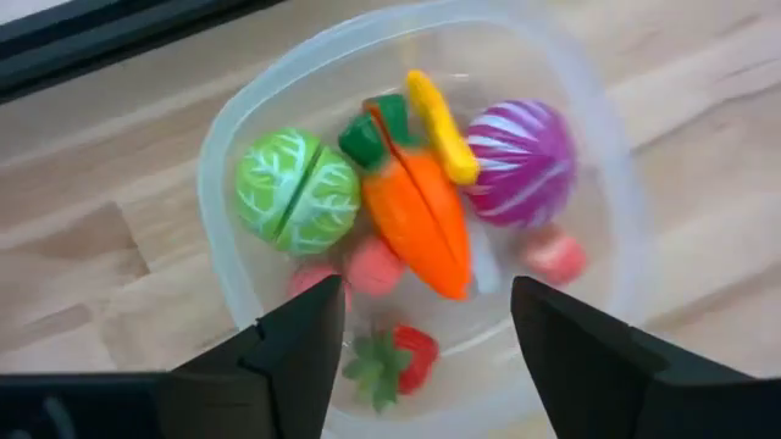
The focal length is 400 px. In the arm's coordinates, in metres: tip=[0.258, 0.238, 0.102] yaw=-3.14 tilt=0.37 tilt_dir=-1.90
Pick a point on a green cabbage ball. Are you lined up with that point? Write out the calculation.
Green cabbage ball: at (293, 189)
Where the gripper would land: (399, 266)
Gap right in the image ≈ -0.043 m
Gap up in the image ≈ 0.032 m
Image right, in the arm's axes = (cos(yaw), sin(yaw)) = (cos(-3.14), sin(-3.14)) = (-1.000, -0.002)
Image up, in the arm's axes = (-sin(yaw), cos(yaw)) = (0.002, -1.000)
Move = gap right * image right + gap up * image up = -0.043 * (-1.000, -0.002) + 0.032 * (0.002, -1.000) = (0.043, -0.032) m
Target = tip + move = (0.258, 0.238) + (0.043, -0.032) = (0.301, 0.206) m
Length of the move = sqrt(0.043^2 + (-0.032)^2) = 0.054 m
Lined up (within 0.02 m)? 0.054 >= 0.02, so no
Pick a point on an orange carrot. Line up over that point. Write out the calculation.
Orange carrot: at (422, 214)
Where the gripper would land: (399, 266)
Gap right in the image ≈ 0.007 m
Gap up in the image ≈ 0.023 m
Image right, in the arm's axes = (cos(yaw), sin(yaw)) = (cos(-3.14), sin(-3.14)) = (-1.000, -0.002)
Image up, in the arm's axes = (-sin(yaw), cos(yaw)) = (0.002, -1.000)
Move = gap right * image right + gap up * image up = 0.007 * (-1.000, -0.002) + 0.023 * (0.002, -1.000) = (-0.007, -0.023) m
Target = tip + move = (0.258, 0.238) + (-0.007, -0.023) = (0.251, 0.215) m
Length of the move = sqrt((-0.007)^2 + (-0.023)^2) = 0.024 m
Lined up to begin with (within 0.02 m)? 0.024 >= 0.02, so no
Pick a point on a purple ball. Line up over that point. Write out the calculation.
Purple ball: at (519, 159)
Where the gripper would land: (399, 266)
Gap right in the image ≈ 0.047 m
Gap up in the image ≈ 0.046 m
Image right, in the arm's axes = (cos(yaw), sin(yaw)) = (cos(-3.14), sin(-3.14)) = (-1.000, -0.002)
Image up, in the arm's axes = (-sin(yaw), cos(yaw)) = (0.002, -1.000)
Move = gap right * image right + gap up * image up = 0.047 * (-1.000, -0.002) + 0.046 * (0.002, -1.000) = (-0.047, -0.046) m
Target = tip + move = (0.258, 0.238) + (-0.047, -0.046) = (0.211, 0.192) m
Length of the move = sqrt((-0.047)^2 + (-0.046)^2) = 0.066 m
Lined up to begin with (within 0.02 m)? 0.066 >= 0.02, so no
